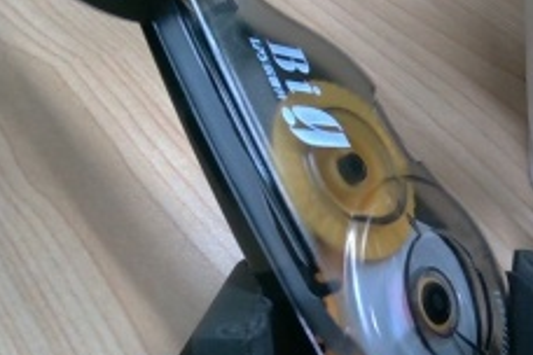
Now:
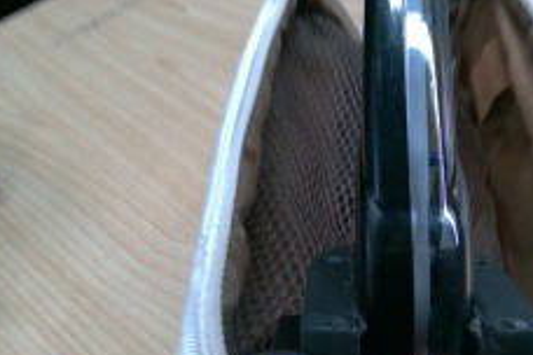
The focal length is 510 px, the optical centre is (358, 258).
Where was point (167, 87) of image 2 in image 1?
out of view
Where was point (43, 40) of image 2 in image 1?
out of view
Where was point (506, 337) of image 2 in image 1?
on the gripper
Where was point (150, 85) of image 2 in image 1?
out of view
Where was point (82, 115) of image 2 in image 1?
out of view
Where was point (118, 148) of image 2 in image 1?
out of view
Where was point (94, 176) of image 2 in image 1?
out of view
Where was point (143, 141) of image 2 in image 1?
out of view
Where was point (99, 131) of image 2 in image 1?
out of view
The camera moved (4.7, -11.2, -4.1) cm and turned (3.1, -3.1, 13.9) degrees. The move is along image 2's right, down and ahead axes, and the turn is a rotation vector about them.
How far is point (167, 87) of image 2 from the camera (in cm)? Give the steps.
Same point in image 1: out of view, so can't triangulate
Estimated depth: about 33.7 cm
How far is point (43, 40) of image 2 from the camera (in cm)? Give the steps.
Same point in image 1: out of view, so can't triangulate
Estimated depth: about 38.8 cm
